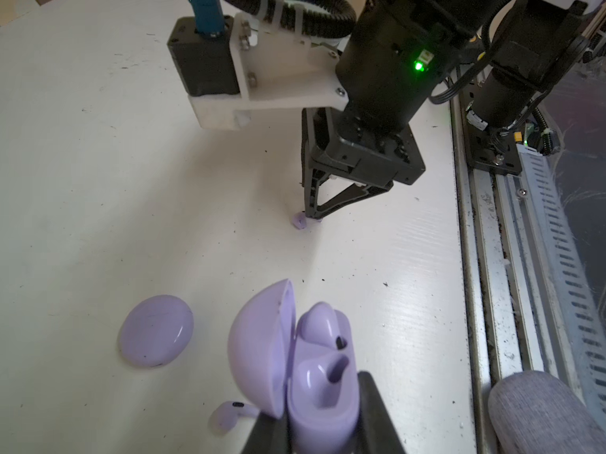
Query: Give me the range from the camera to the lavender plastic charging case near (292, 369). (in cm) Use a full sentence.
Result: The distance from the camera to the lavender plastic charging case near (292, 369) is 7.8 cm.
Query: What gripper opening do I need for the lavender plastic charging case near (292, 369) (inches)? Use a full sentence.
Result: The width of the lavender plastic charging case near (292, 369) is 1.8 in.
